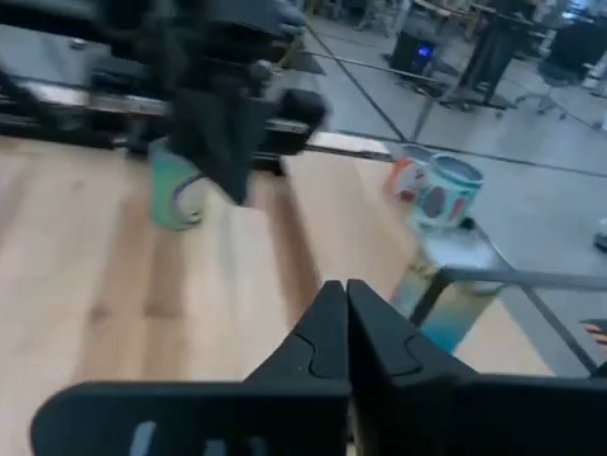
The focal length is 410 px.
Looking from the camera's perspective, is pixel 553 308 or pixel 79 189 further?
pixel 553 308

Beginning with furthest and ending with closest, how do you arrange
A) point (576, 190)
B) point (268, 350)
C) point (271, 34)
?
point (576, 190) → point (268, 350) → point (271, 34)

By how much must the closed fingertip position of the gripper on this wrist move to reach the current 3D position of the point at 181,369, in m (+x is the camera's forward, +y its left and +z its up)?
(0.218, 0.109, -0.095)

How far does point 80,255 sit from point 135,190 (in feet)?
0.423

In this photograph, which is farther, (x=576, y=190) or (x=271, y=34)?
(x=576, y=190)

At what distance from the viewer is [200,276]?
413mm

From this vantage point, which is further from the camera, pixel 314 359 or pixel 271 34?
pixel 271 34

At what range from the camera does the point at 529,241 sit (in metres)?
2.526

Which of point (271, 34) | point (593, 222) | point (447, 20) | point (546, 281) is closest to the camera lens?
point (546, 281)

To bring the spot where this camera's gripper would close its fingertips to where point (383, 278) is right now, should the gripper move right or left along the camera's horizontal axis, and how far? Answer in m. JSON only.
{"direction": "right", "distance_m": 0.072}

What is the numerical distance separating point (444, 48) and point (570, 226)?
97.15 inches

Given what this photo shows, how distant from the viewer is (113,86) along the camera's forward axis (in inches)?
10.81

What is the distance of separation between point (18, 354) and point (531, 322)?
6.761 feet

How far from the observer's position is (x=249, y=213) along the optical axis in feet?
1.714

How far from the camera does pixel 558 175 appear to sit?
3.568m

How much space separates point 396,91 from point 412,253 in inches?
159.83

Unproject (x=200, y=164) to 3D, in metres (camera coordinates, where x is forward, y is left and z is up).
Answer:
(0.308, 0.078, 0.048)

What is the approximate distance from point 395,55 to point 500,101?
1380mm

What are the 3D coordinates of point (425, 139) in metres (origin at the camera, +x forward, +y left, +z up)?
(3.432, -1.029, 0.740)

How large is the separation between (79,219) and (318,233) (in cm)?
26.0

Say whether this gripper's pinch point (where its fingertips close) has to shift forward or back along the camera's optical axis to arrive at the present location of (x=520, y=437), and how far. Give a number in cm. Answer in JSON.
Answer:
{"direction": "back", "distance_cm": 7.4}

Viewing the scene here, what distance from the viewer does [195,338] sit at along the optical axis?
0.353 metres

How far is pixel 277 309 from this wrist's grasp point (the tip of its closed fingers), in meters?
0.304

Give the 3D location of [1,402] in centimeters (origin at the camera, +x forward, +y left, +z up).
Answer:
(27.3, 20.7, -11.9)

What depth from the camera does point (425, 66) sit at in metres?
4.465

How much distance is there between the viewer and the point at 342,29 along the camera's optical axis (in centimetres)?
500.4

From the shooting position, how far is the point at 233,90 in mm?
305
